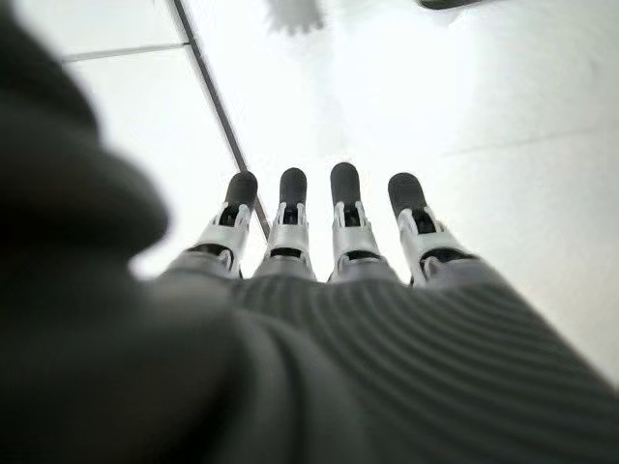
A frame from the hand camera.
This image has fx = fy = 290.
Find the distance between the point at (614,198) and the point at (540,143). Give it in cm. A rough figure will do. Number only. 15
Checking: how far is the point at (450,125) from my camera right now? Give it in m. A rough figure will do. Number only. 0.42
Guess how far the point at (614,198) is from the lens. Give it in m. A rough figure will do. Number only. 0.41
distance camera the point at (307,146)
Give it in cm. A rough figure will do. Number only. 49
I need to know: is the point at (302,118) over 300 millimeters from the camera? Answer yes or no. yes
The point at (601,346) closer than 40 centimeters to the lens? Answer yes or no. no
